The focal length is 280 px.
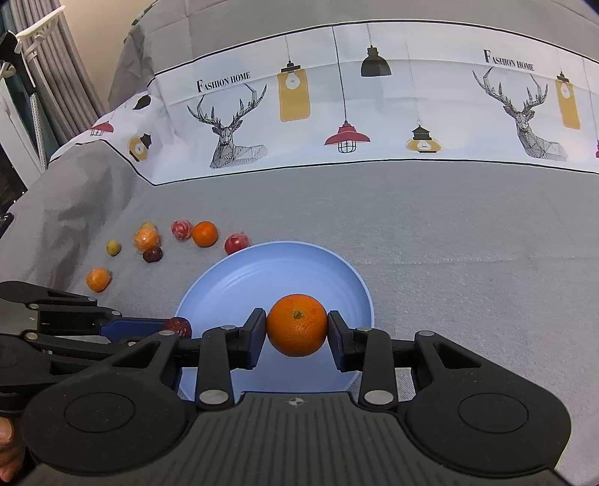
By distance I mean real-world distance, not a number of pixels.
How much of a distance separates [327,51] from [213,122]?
293 millimetres

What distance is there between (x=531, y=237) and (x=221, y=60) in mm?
654

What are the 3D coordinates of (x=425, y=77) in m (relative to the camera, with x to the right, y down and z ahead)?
(0.241, -0.326, 0.415)

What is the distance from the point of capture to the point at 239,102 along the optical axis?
1.761 ft

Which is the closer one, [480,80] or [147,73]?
[480,80]

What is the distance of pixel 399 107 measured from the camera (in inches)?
17.61

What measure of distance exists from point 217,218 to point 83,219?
0.271m

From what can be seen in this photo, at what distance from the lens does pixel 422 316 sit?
24.4 centimetres

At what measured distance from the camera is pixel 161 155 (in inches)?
22.89

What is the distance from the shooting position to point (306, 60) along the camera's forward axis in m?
0.465

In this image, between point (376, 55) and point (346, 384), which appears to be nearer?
point (346, 384)

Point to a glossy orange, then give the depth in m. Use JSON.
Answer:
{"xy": [297, 324], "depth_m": 0.129}

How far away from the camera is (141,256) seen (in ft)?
1.308

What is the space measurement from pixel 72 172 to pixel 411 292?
0.581 metres

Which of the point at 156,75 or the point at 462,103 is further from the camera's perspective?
the point at 156,75

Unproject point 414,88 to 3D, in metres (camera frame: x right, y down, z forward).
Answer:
(0.220, -0.304, 0.428)

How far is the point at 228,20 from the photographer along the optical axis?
1.455 feet

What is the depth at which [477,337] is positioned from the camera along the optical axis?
0.212 m
